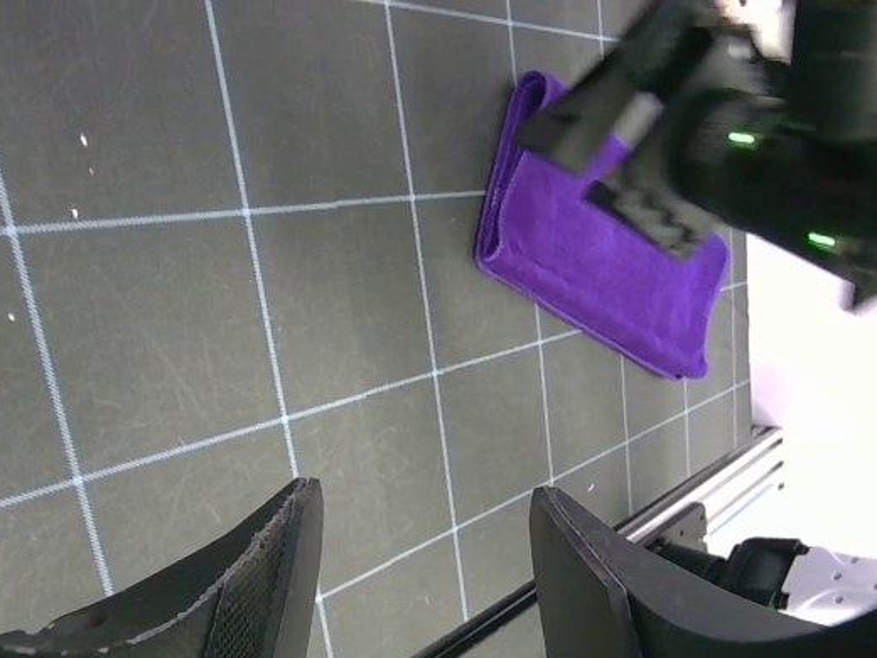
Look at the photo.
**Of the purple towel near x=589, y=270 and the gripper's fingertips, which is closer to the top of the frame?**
the purple towel near x=589, y=270

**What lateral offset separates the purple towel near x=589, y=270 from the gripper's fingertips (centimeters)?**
right 11.8 centimetres

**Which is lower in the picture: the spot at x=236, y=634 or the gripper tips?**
the spot at x=236, y=634

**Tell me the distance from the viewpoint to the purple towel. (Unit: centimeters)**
around 49.8 centimetres

